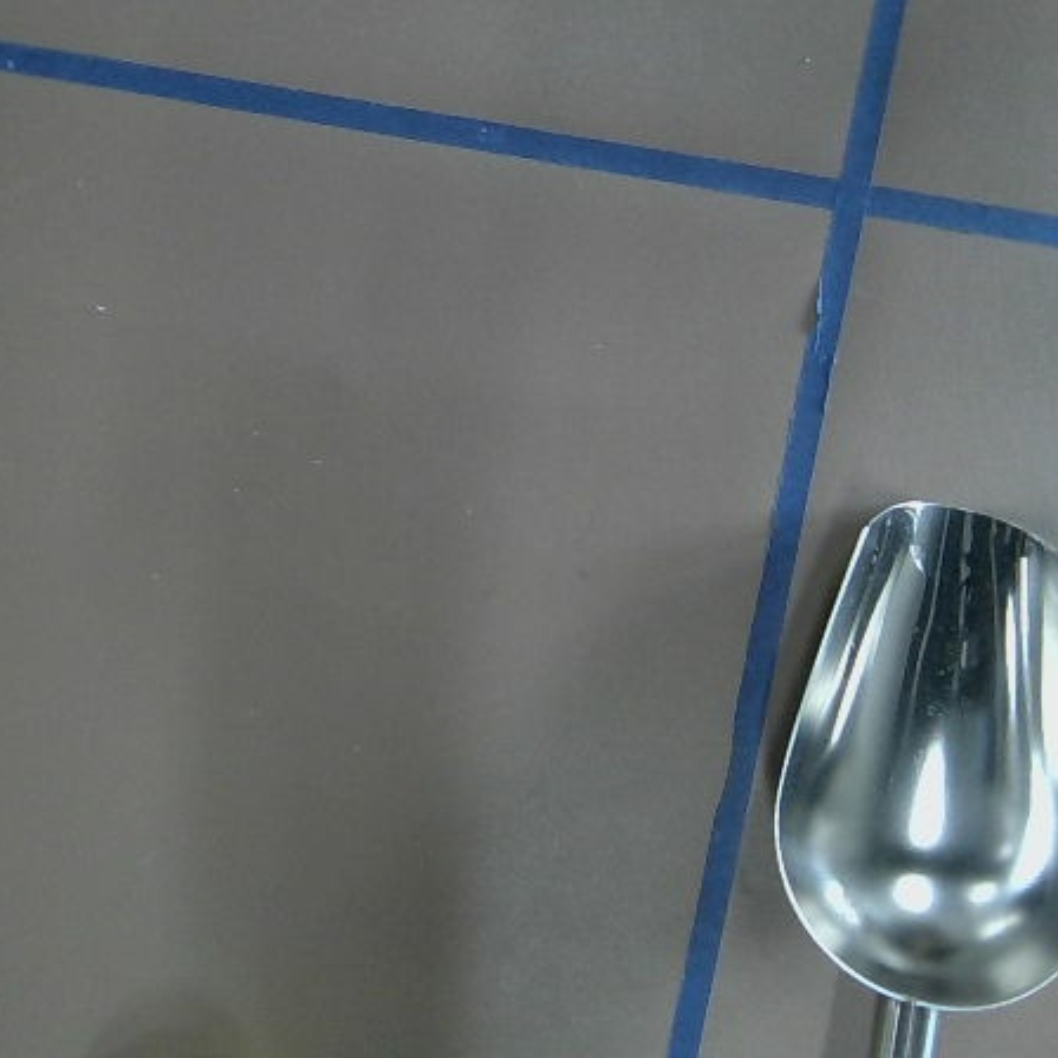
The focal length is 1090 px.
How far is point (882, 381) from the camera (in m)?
0.35
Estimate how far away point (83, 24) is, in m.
0.37
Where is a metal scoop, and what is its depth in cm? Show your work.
Pixel: (941, 799)
Edge pixels: (941, 506), (941, 1009)
Apparent size = 1009 - 506 = 503 px
True size ≈ 15.0 cm
Depth = focal length · true size / apparent size = 1090 · 15.0 / 503 = 32.5 cm
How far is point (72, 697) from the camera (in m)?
0.38
